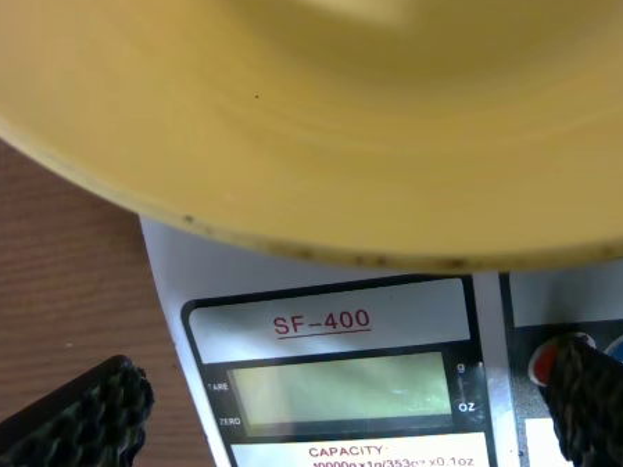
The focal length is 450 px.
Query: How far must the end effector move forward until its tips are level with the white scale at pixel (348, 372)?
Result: 0.8 centimetres.
